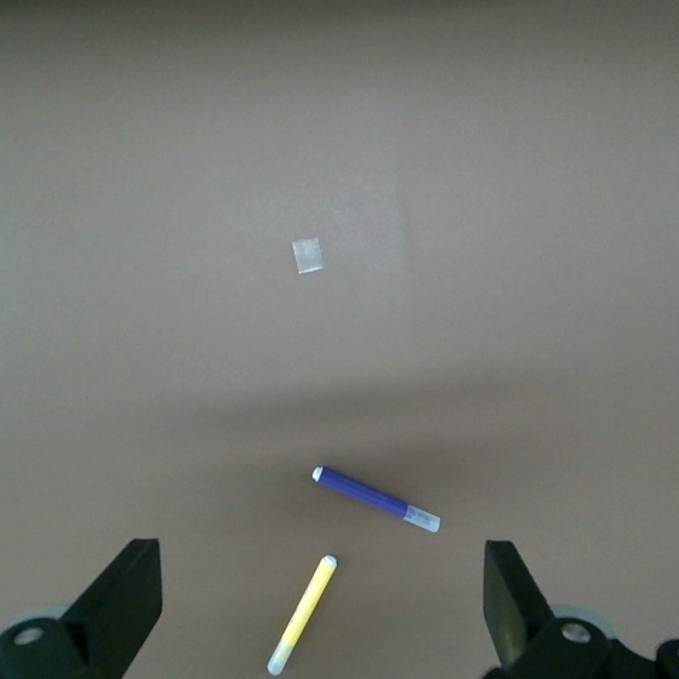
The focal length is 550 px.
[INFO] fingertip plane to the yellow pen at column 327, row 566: 35.6 cm
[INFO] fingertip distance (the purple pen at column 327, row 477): 36.8 cm
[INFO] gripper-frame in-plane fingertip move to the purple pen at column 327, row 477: 2.0 cm to the left, 9.5 cm down
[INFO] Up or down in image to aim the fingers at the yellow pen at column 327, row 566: down
